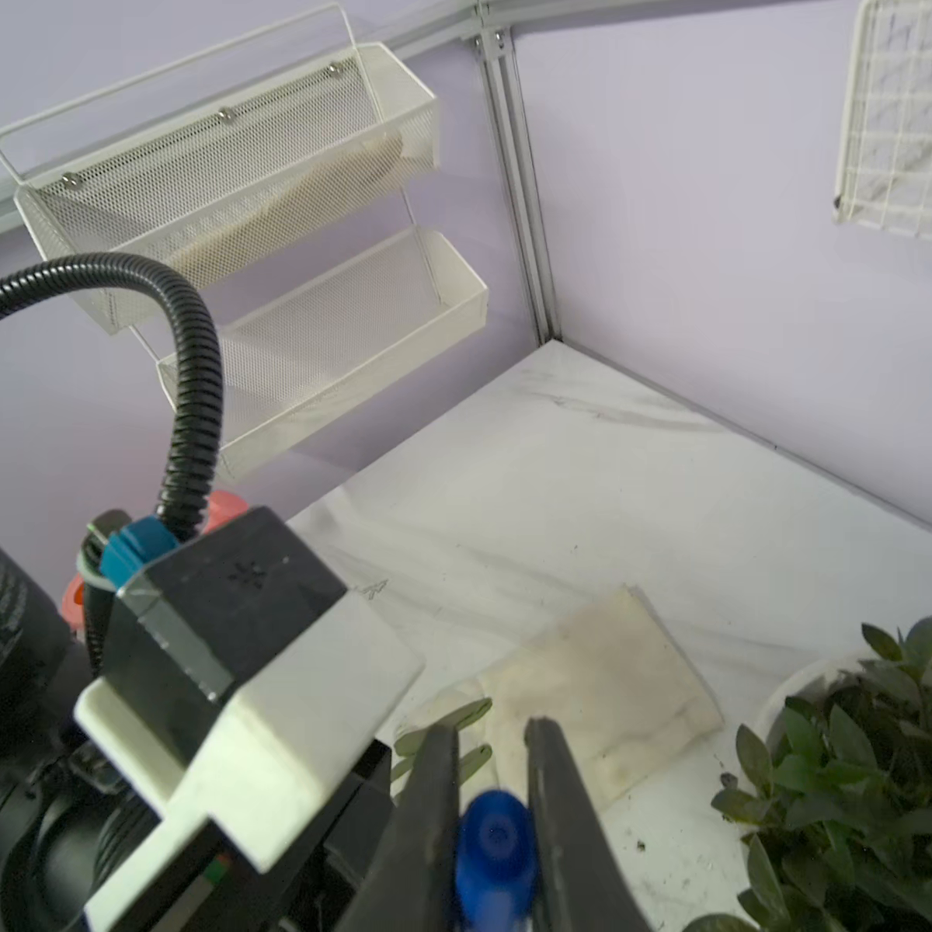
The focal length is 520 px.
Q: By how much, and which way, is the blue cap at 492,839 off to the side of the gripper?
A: 2 mm to the right
